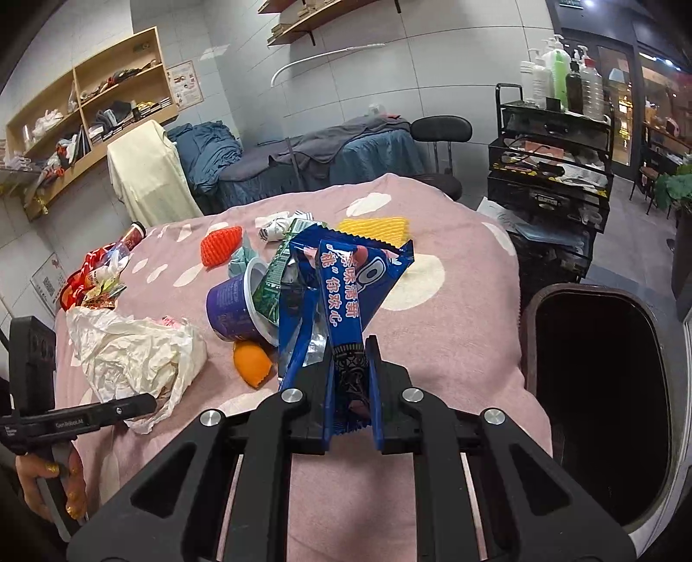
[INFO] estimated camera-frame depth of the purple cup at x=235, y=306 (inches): 9.1
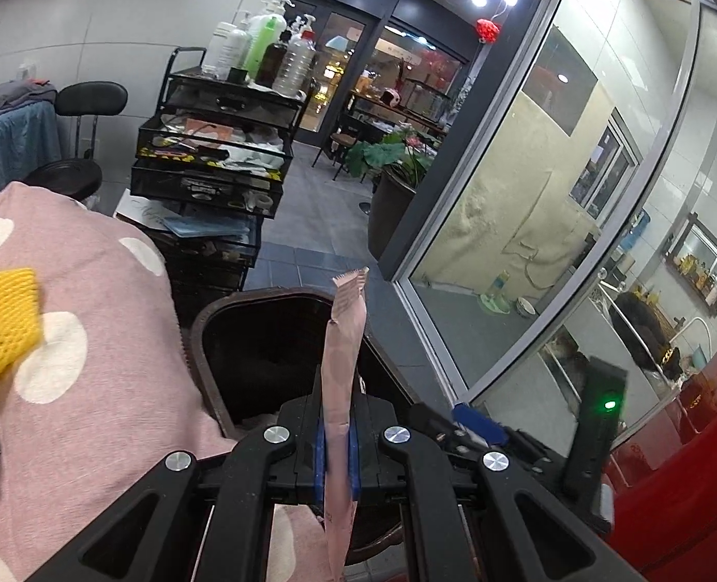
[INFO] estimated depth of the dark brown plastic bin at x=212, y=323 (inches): 12.3
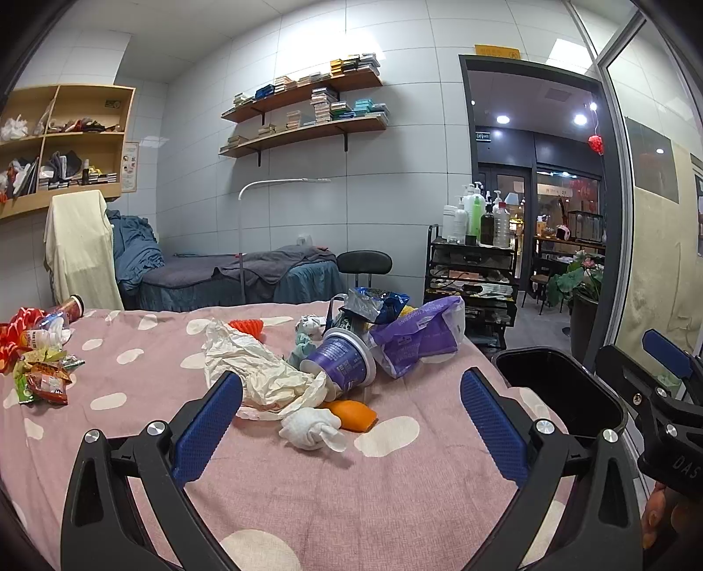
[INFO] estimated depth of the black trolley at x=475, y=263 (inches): 36.3
